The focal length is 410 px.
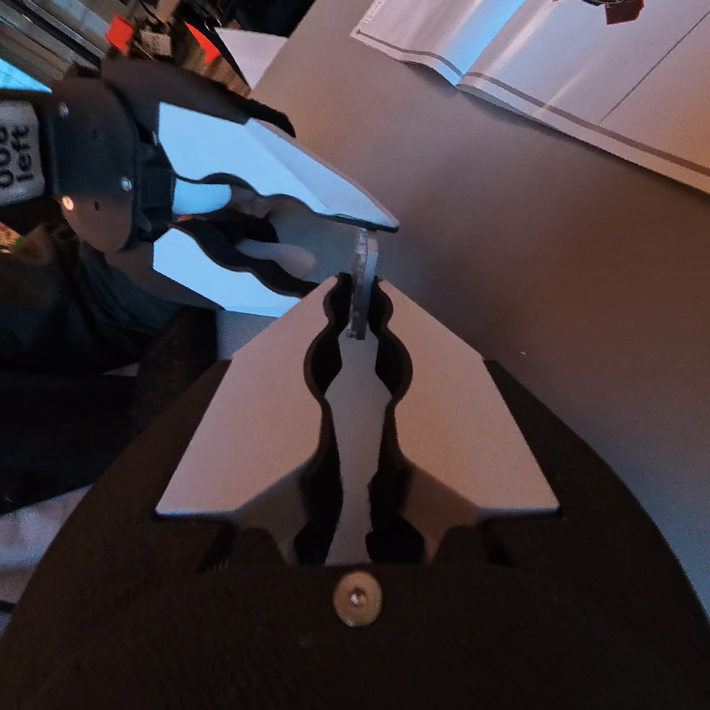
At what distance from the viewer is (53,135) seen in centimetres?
17.5

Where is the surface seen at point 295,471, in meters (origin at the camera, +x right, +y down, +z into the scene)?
(-0.010, 0.019, 0.072)

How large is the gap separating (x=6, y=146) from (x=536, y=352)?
21.9 cm

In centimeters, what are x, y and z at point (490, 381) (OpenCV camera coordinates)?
(3.0, 0.5, 8.9)

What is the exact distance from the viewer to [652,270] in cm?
12.3

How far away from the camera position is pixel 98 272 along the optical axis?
0.369 meters

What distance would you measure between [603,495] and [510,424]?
1.8 centimetres

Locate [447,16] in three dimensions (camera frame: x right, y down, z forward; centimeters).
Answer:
(5.7, -20.6, 22.5)

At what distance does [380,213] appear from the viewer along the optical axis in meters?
0.140

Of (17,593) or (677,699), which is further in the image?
(17,593)

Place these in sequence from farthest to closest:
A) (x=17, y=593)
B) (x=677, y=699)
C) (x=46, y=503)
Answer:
(x=46, y=503)
(x=17, y=593)
(x=677, y=699)

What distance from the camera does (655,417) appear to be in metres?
0.113

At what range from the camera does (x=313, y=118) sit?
1.094ft

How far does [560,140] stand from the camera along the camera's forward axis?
15.8 centimetres

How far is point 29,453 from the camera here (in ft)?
1.042

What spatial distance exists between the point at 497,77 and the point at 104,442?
1.262 feet

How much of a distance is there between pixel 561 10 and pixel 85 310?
1.419ft

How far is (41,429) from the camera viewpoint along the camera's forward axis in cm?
33.0

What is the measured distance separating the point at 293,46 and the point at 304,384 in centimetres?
50.0

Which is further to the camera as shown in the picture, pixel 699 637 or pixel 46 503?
pixel 46 503

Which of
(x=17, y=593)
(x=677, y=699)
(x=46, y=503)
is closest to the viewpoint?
(x=677, y=699)
